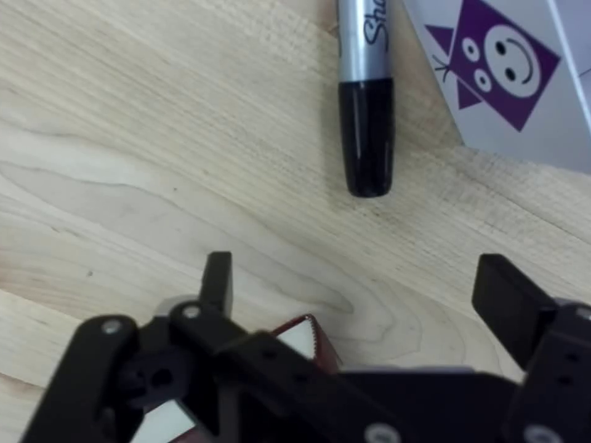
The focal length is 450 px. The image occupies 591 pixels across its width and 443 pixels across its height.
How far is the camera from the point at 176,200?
201 millimetres

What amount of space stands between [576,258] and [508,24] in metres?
0.158

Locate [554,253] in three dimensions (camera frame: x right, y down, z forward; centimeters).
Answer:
(13.7, 1.7, 24.7)

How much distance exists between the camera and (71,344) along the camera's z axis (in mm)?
98

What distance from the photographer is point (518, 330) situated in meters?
0.138

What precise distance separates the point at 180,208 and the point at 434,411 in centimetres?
14.6

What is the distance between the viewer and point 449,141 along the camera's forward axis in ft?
0.716

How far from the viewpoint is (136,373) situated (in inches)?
4.21

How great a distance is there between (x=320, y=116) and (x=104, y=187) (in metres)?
0.100

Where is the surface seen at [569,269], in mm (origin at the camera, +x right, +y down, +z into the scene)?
(147, 26, 252)

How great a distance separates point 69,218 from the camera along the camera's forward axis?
0.194 meters

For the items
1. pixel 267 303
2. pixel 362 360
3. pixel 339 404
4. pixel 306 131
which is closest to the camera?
pixel 339 404

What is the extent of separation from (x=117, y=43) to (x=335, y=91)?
0.093m

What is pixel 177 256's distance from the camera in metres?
0.209

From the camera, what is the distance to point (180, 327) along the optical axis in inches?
4.23

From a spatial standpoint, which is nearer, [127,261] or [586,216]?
[127,261]

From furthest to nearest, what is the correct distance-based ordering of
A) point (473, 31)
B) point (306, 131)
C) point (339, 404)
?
point (306, 131), point (473, 31), point (339, 404)

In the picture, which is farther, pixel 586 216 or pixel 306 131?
pixel 586 216

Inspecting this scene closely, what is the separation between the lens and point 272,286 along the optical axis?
22.3 cm

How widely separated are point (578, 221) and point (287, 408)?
0.225 m

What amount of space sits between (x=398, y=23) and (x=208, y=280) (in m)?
0.142

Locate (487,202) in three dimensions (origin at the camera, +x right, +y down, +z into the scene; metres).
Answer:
(0.096, -0.010, 0.231)

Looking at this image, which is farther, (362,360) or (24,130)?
(362,360)
